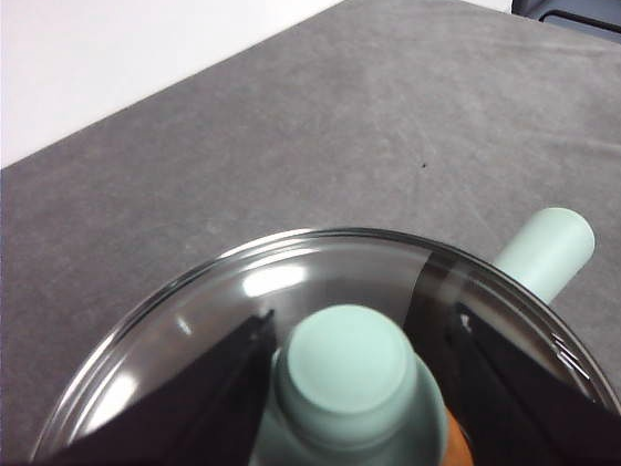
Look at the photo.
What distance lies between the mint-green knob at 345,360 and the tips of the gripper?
15 mm

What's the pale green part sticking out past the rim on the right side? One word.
Handle

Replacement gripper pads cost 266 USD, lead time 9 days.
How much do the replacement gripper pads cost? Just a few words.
266 USD

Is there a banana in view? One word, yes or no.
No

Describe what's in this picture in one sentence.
A close-up of a pot with a glass lid and a mint-green knob, with a matching handle sticking out, sitting on a dark grey surface, and blurry dark gripper fingers on either side of the knob.

